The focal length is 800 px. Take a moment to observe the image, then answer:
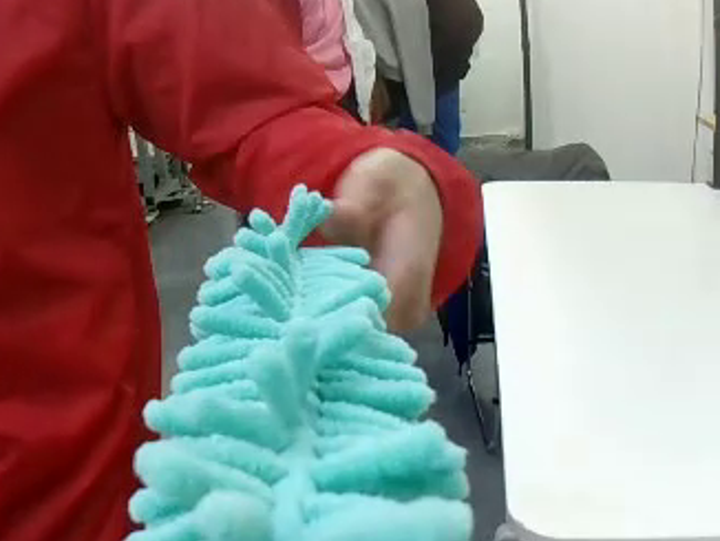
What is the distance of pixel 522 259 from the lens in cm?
117.2

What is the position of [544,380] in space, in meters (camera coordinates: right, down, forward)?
(0.193, 0.112, 0.806)

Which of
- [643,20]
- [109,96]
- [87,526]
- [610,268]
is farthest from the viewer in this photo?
[643,20]

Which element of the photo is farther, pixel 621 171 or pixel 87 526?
pixel 621 171

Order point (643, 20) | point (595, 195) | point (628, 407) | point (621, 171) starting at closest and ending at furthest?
point (628, 407)
point (595, 195)
point (643, 20)
point (621, 171)

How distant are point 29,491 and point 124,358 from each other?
0.449ft

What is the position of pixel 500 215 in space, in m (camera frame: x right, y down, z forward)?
(0.253, -0.101, 1.413)

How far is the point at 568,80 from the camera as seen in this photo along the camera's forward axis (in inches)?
142.45

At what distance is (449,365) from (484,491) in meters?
0.74

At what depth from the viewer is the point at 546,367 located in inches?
32.83

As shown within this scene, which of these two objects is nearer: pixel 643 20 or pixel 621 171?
pixel 643 20

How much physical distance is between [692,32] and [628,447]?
3226 millimetres

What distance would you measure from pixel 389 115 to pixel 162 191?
2.32 meters

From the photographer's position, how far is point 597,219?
1366mm

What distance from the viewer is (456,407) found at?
2444 mm

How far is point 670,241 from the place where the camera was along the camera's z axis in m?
1.24

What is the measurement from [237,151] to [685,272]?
2.607 ft

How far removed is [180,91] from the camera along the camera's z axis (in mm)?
542

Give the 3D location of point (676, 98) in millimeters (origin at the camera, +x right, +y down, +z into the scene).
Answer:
(1487, -822, 3472)

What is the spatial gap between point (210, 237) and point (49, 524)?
3885 millimetres

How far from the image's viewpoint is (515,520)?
59.0cm

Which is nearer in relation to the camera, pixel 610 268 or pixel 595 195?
pixel 610 268

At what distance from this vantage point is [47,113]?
21.19 inches
